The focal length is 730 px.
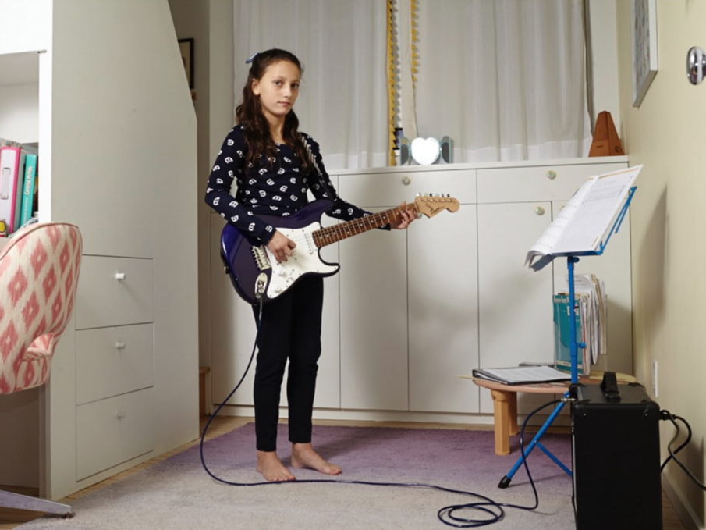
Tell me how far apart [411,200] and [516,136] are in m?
0.59

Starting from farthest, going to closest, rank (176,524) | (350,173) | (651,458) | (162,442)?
(350,173)
(162,442)
(176,524)
(651,458)

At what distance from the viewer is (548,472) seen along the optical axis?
216cm

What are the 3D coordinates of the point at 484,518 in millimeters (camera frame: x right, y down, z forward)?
(315, 605, 1738)

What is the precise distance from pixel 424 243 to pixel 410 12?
113 cm

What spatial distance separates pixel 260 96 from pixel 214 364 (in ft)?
4.77

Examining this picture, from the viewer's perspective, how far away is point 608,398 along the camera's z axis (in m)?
1.44

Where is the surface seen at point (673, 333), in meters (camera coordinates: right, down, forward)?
(0.82, 0.17, 1.86)

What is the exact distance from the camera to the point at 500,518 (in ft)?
5.66

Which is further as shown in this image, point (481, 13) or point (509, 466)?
point (481, 13)

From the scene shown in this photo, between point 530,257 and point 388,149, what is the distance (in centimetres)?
153

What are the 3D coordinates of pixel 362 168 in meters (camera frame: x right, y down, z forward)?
(0.04, -0.43, 3.22)

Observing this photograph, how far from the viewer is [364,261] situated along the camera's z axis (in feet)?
10.1

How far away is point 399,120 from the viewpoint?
3378 millimetres

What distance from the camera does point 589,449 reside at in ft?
4.58

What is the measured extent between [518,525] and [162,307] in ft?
4.65

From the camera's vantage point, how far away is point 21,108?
91.8 inches

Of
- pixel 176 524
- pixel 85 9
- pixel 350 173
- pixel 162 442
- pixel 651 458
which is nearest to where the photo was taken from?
pixel 651 458

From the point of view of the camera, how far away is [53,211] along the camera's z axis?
1.94 meters

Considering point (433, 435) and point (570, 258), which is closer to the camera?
point (570, 258)

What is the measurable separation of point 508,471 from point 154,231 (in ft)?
4.55

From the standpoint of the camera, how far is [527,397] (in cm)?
292

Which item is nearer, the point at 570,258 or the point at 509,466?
the point at 570,258
